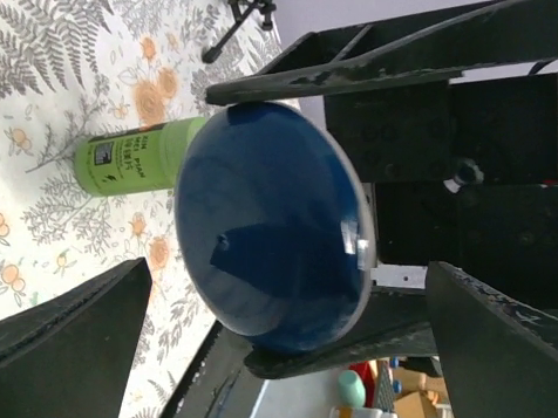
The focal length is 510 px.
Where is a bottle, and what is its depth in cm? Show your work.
Location: (129, 163)
Endpoints: (137, 130), (149, 192)
Span in the image = sqrt((149 - 137)**2 + (192 - 130)**2) = 63 px
Actual span ~ 4.7 cm
Distance from the camera = focal length * actual span / span in the image = 510 * 4.7 / 63 = 38.0 cm
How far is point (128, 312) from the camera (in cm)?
13.0
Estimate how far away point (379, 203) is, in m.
0.219
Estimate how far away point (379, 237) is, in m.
0.223
